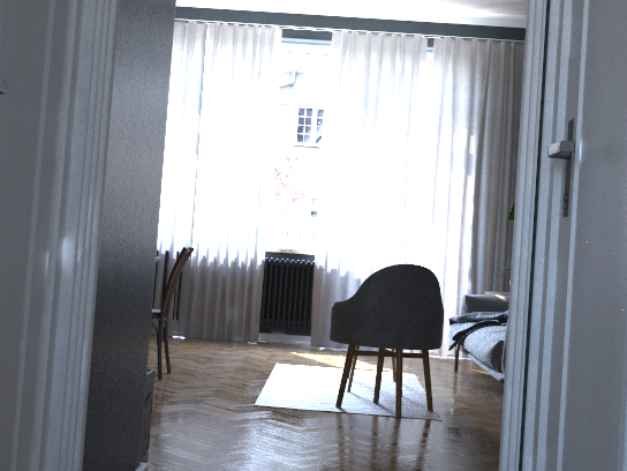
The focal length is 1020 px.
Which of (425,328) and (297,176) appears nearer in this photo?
(425,328)

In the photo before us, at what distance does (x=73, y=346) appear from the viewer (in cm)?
236

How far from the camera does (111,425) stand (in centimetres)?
301

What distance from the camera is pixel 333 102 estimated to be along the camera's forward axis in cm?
893

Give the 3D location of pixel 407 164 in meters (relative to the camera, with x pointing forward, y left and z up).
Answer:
(8.86, -0.81, 0.62)

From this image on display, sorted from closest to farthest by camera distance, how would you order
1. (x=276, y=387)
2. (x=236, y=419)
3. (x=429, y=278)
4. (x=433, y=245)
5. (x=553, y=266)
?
(x=553, y=266) < (x=236, y=419) < (x=429, y=278) < (x=276, y=387) < (x=433, y=245)

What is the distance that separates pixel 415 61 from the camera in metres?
8.87

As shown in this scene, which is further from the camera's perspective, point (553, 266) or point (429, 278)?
point (429, 278)

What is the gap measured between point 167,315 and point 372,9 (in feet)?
12.8

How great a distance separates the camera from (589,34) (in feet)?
6.98

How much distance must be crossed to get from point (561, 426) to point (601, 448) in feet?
0.98

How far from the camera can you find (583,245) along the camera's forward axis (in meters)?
2.07

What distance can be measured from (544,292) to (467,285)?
6609 millimetres

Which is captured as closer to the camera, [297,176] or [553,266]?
[553,266]

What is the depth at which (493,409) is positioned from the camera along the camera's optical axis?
19.7 feet

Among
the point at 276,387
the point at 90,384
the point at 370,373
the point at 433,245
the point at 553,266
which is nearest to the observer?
the point at 553,266

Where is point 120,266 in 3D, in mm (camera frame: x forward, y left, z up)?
(2967, 561, -88)

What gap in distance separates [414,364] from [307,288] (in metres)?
1.29

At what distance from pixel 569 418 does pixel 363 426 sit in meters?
3.05

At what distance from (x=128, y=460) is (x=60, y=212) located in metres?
1.28

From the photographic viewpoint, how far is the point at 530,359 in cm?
232

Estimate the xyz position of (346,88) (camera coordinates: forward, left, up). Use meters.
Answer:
(8.94, -0.29, 1.29)

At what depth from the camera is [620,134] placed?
1840 mm
